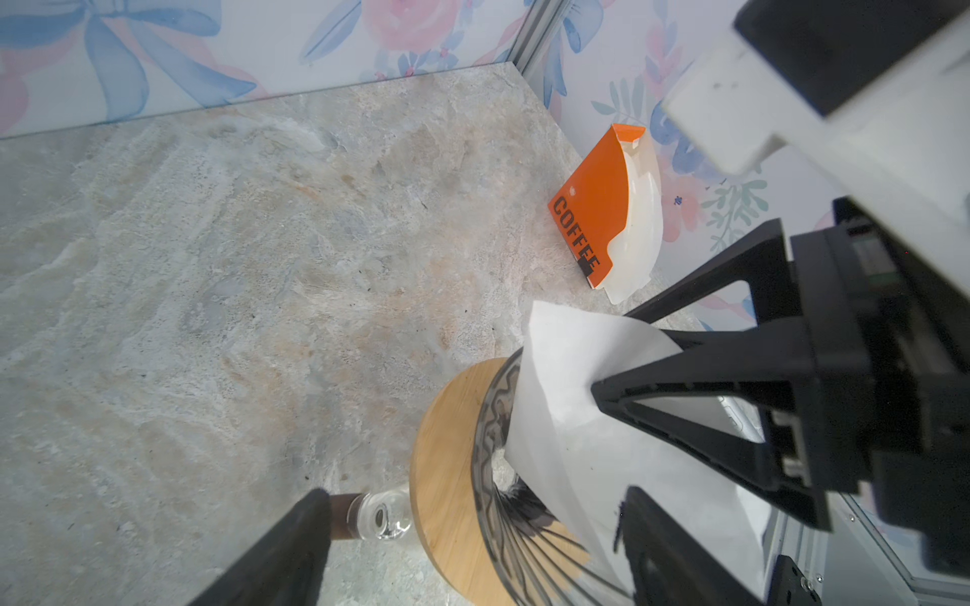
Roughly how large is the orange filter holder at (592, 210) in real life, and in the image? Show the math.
Physical span ≈ 14.7 cm
Opposite edges: (589, 154), (652, 268)
Span in pixels = √((652 − 589)² + (268 − 154)²) = 130 px
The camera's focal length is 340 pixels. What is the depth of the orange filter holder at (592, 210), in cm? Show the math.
Distance from the camera = focal length × physical span / span in pixels = 340 × 14.7 / 130 = 38.4 cm
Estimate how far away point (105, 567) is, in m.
0.191
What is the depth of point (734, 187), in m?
0.470
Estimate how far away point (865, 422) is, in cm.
8.6
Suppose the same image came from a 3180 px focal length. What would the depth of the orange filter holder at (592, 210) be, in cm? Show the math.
Distance from the camera = focal length × physical span / span in pixels = 3180 × 14.7 / 130 = 359.6 cm
